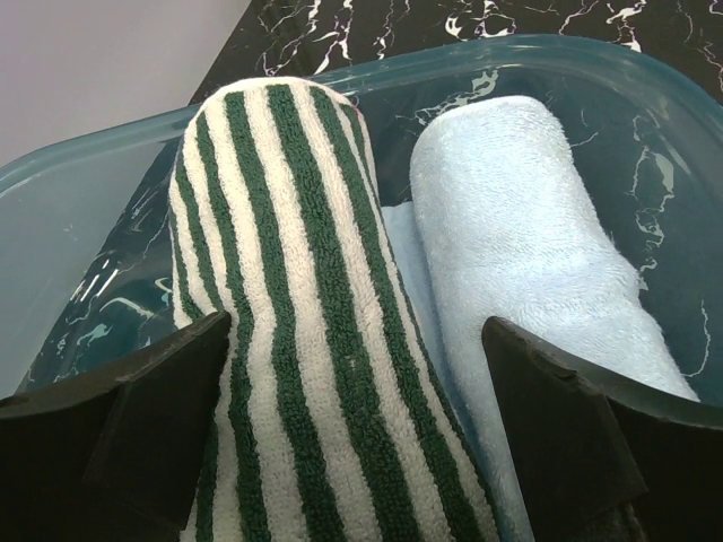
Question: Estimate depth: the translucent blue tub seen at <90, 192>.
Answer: around 25.2 centimeters

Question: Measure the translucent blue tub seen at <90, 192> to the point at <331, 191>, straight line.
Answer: around 18.2 centimeters

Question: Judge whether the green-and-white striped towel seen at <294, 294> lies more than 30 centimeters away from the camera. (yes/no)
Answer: no

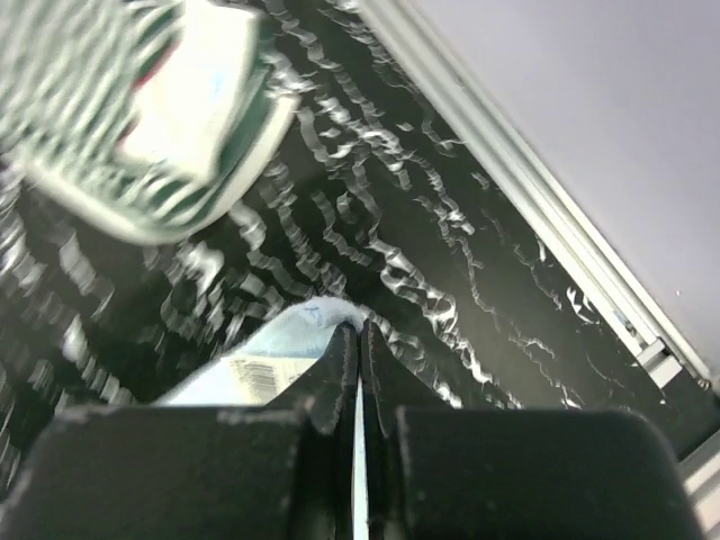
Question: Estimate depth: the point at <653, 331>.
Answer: around 38.7 centimeters

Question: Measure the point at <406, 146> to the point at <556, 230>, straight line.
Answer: around 15.6 centimeters

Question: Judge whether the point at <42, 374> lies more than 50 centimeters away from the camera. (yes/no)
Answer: no

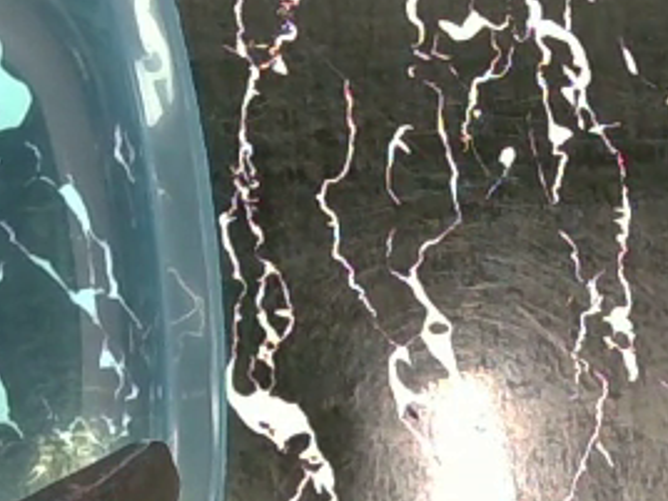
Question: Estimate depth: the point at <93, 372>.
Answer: around 32.4 centimeters

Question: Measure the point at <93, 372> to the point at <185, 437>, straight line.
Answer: around 8.2 centimeters

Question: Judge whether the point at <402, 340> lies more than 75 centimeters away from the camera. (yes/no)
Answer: no

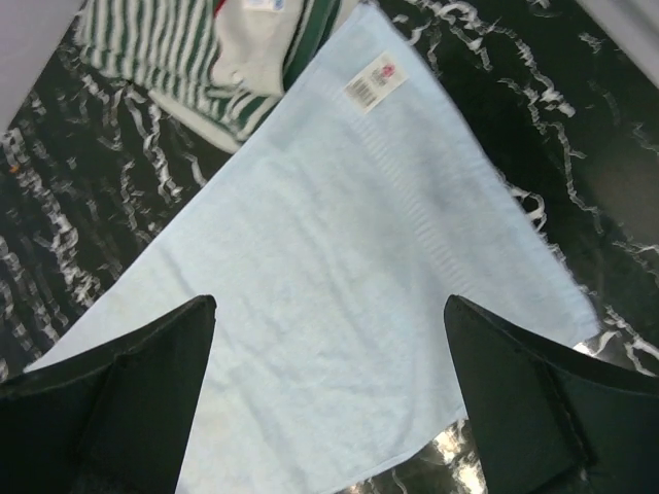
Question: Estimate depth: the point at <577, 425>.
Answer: around 6.9 centimeters

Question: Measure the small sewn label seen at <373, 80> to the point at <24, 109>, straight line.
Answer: around 51.4 centimeters

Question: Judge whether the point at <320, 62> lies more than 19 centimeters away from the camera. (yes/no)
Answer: yes

